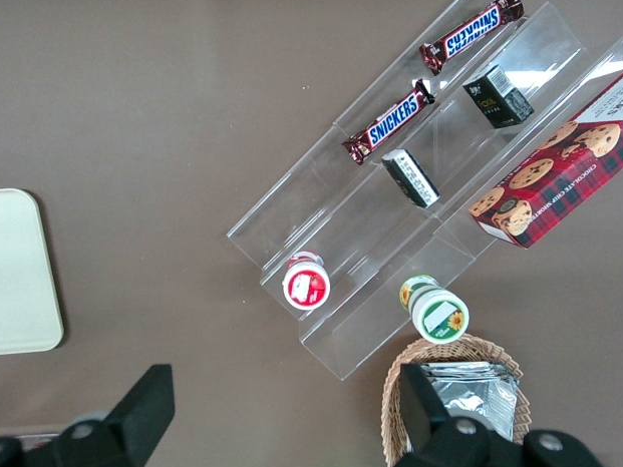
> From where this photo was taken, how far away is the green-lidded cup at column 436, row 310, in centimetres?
38.2 cm
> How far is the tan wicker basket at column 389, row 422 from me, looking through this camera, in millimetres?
609 mm
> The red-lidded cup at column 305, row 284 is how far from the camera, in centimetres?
41.6 cm
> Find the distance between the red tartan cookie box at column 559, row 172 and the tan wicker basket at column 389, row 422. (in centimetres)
43.7 cm
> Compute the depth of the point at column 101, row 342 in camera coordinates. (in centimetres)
63.1 cm
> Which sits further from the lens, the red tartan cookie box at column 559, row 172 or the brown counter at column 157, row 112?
the brown counter
